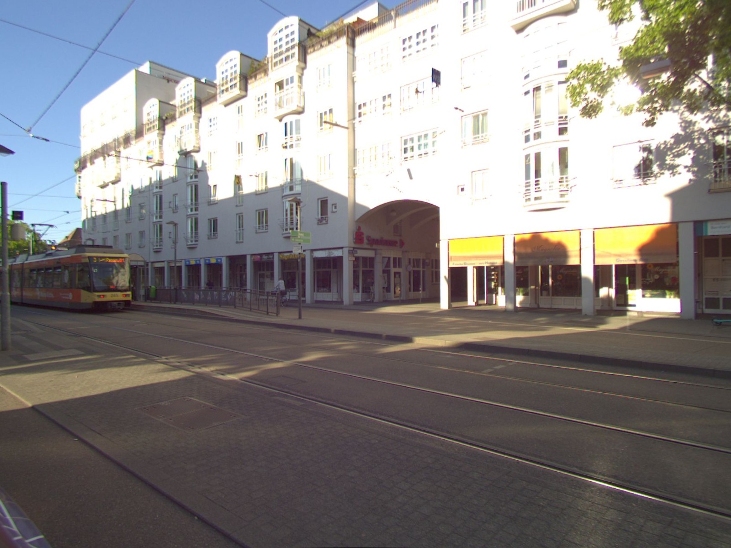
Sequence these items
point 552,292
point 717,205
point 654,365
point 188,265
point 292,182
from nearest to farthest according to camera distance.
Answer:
1. point 654,365
2. point 717,205
3. point 552,292
4. point 292,182
5. point 188,265

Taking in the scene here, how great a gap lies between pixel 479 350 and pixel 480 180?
1357cm

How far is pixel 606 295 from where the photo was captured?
20.8 m

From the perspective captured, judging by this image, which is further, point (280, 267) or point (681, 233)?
point (280, 267)

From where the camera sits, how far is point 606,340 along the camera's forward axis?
11.1 meters

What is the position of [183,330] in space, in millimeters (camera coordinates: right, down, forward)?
(-5955, 1804, 14838)

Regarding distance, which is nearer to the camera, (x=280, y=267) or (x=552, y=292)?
(x=552, y=292)

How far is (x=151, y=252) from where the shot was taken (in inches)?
1746

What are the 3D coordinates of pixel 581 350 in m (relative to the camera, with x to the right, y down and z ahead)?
(4.18, 1.45, 8.90)

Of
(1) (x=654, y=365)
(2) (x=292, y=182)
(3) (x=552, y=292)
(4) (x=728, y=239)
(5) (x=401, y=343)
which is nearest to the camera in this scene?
(1) (x=654, y=365)

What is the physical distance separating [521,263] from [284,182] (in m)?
17.1

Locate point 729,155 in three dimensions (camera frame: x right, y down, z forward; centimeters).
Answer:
(1502, -473, 1903)

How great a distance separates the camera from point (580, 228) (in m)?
18.8

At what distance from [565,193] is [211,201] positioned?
2798 centimetres

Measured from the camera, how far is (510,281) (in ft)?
68.0

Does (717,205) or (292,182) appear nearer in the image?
(717,205)

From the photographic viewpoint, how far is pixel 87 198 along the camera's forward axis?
5608 centimetres

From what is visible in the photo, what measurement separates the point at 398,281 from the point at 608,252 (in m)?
15.2

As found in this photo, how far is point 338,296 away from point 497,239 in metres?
13.6

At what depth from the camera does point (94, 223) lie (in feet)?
180

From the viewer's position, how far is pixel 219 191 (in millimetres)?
36425

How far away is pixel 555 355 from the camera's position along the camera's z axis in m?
8.88

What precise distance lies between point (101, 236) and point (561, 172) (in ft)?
168
